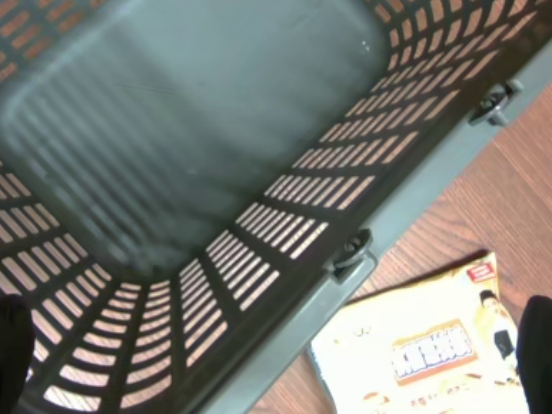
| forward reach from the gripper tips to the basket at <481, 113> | 0.135 metres. |
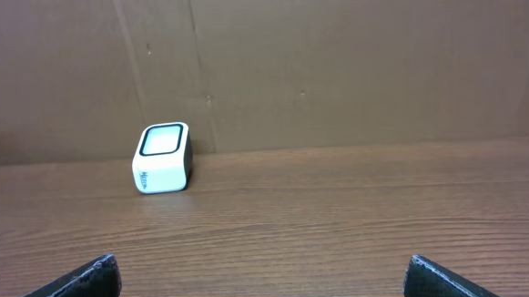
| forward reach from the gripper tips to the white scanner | 0.383 metres. |
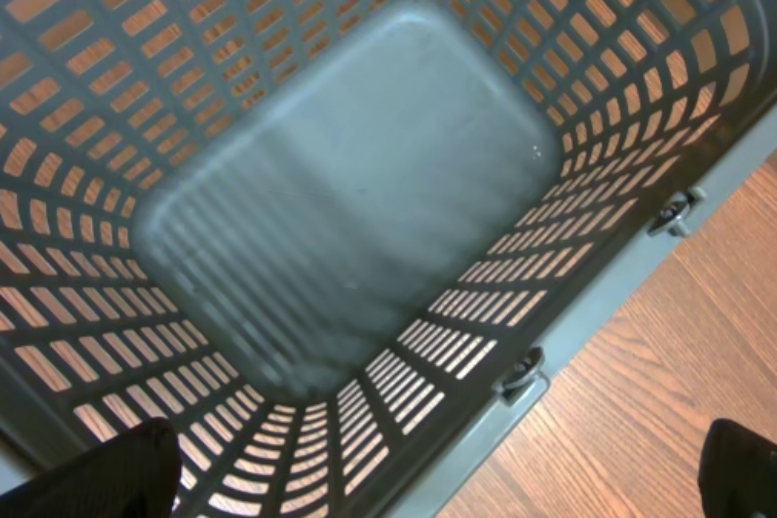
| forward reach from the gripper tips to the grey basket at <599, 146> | 0.354 metres. |
